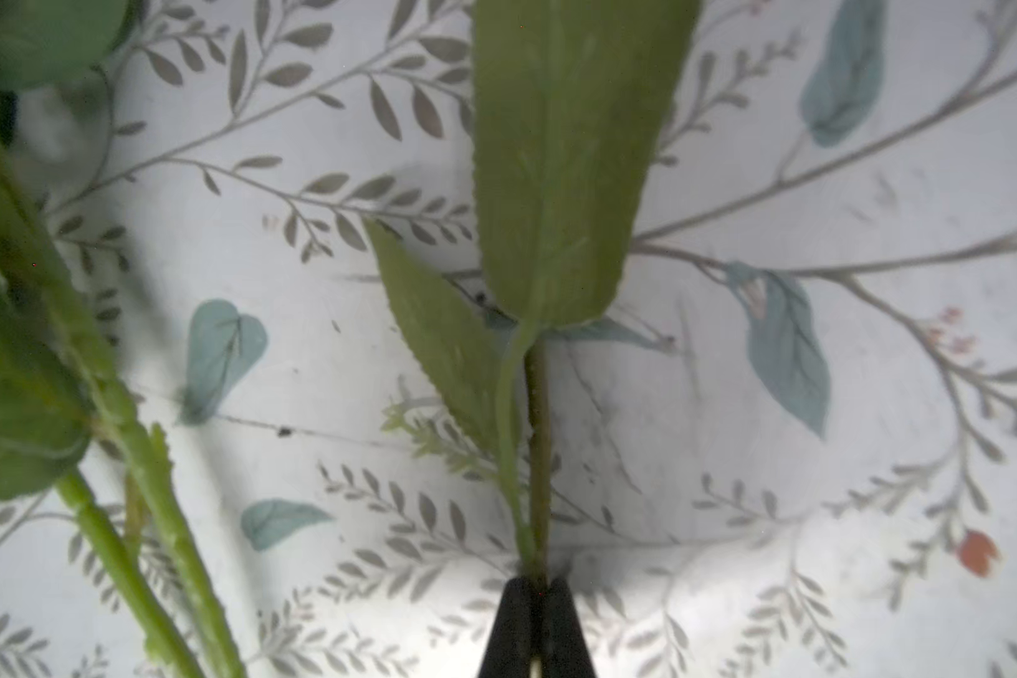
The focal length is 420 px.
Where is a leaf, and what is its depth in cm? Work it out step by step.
Location: (841, 91)
Edge pixels: (820, 59), (881, 85)
Span in pixels = sqrt((881 - 820)**2 + (85 - 59)**2) = 66 px
Real span ~ 1.3 cm
Depth = focal length * real span / span in pixels = 420 * 1.3 / 66 = 8.3 cm
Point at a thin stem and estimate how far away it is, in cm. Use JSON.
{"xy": [93, 523], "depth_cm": 10.2}
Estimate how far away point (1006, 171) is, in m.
0.08
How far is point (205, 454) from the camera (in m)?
0.10
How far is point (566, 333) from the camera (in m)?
0.09
